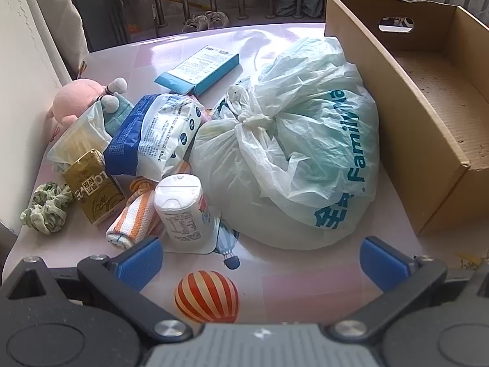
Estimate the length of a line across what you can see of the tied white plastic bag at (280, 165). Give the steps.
Actual size ≈ 20.2 cm
Opposite edges: (218, 207), (375, 103)
Size in the image = sqrt((375 - 218)^2 + (207 - 103)^2) = 188 px
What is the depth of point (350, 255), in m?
0.280
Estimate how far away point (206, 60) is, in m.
0.472
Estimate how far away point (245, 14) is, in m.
1.501
